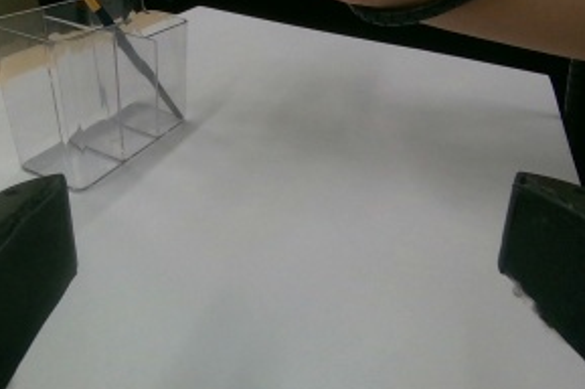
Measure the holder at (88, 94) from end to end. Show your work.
Physical size ~ 13.0 cm
Edges: (7, 111), (184, 70)
Size in the image = sqrt((184 - 7)**2 + (111 - 70)**2) = 182 px
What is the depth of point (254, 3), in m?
1.095
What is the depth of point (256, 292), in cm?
23.0
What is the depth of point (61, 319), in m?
0.208
